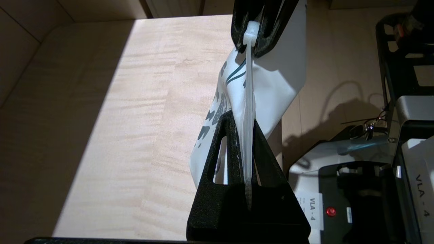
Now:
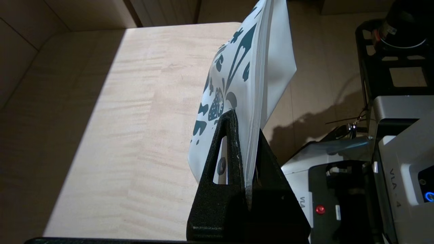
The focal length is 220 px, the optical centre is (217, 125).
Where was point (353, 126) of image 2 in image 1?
[370, 127]
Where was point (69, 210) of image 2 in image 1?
[76, 220]
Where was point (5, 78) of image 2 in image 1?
[4, 72]
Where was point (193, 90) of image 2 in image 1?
[211, 89]
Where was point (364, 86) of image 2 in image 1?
[385, 85]
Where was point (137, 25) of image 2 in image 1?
[147, 16]
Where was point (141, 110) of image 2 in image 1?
[154, 110]
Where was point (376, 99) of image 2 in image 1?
[400, 99]
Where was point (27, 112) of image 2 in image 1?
[29, 109]
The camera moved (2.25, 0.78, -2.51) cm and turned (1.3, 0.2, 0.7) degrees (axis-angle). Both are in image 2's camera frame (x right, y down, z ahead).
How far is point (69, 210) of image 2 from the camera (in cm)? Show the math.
Match in image 1: (76, 220)
Lens distortion: small
Without the rotation = (76, 220) rotated by (-1.3, -0.2, -0.7) degrees = (75, 228)
Shift in y = 228 − 210 = 18 px
Pixels from centre = 228 − 125 = 103 px
Depth = (focal length × move down − pixels from centre × move ahead) / shift = (220 × 0.78 − 103 × (-2.51)) / 18 = (171.6 − (-258.53)) / 18 = 430.13 / 18 = 23.9 cm
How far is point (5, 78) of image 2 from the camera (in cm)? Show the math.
Match in image 1: (4, 72)
Lens distortion: small
Without the rotation = (4, 72) rotated by (-1.3, -0.2, -0.7) degrees = (3, 80)
Shift in x = 3 − 5 = -2 px, too small to triangulate
Depth ≈ 31.8 cm
